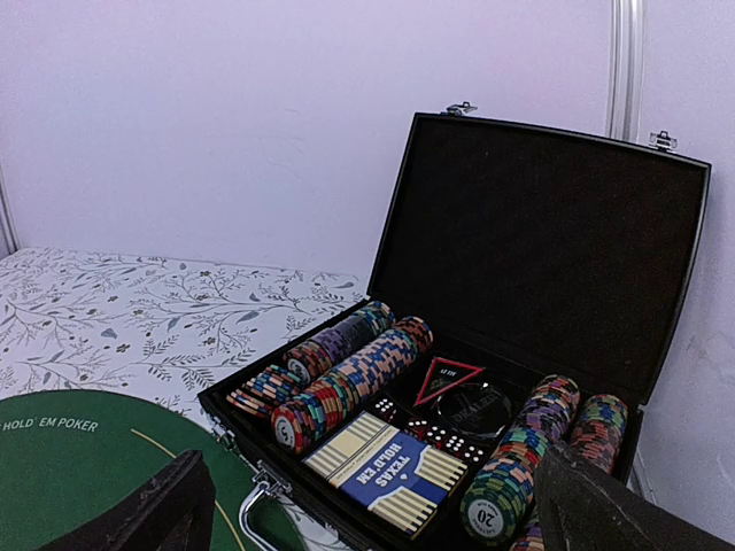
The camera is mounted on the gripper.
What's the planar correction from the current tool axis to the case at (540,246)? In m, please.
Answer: right 0.143 m / down 0.023 m
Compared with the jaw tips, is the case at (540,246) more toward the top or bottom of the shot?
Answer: top
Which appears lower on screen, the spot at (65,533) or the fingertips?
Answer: the spot at (65,533)
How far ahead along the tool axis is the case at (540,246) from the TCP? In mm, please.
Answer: approx. 227 mm
